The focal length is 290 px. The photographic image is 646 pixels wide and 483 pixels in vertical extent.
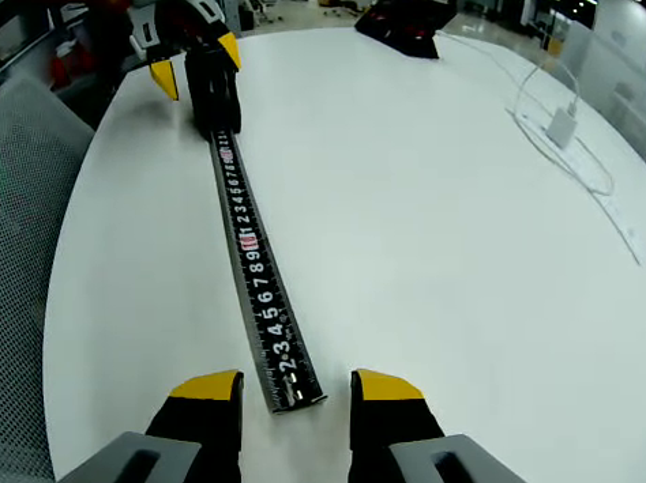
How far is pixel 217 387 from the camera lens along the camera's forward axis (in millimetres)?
85

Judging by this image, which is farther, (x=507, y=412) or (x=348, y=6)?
(x=348, y=6)

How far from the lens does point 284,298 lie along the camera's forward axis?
0.155m

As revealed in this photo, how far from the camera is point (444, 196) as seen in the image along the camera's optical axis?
216 millimetres

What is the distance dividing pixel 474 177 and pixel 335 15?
4.006 m

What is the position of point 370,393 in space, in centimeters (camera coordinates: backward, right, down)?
(-9.1, 1.7, 5.4)

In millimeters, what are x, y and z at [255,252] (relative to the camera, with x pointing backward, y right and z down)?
(-172, -41, 7)

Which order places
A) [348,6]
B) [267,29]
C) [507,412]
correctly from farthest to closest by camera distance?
[348,6] > [267,29] > [507,412]

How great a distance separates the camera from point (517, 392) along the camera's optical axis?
0.132 metres

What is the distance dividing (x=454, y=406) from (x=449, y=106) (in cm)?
31.6

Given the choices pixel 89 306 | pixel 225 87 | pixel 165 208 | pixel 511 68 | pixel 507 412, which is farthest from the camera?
pixel 511 68

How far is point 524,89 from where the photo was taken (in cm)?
38.3

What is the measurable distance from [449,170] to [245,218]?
0.177 m

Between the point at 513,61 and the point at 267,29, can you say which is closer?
the point at 513,61

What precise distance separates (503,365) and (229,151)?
26.0 cm

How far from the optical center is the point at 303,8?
321.0 centimetres

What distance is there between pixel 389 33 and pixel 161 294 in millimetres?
584

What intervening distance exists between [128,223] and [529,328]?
0.308 meters

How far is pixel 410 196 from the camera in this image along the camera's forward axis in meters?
0.215

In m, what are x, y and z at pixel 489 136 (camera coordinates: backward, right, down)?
(-0.273, 0.192, -0.115)

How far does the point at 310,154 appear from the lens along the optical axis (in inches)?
9.34

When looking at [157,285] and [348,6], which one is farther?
[348,6]

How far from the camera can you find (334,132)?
25.6 centimetres
